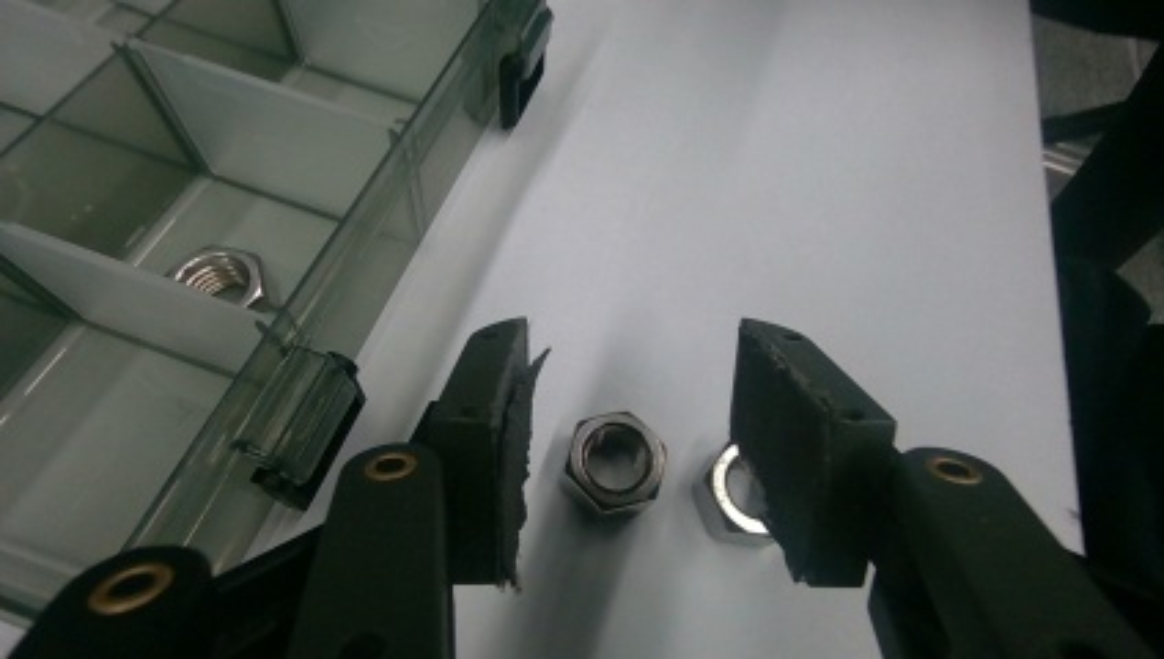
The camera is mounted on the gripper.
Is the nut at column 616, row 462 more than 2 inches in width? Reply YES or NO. NO
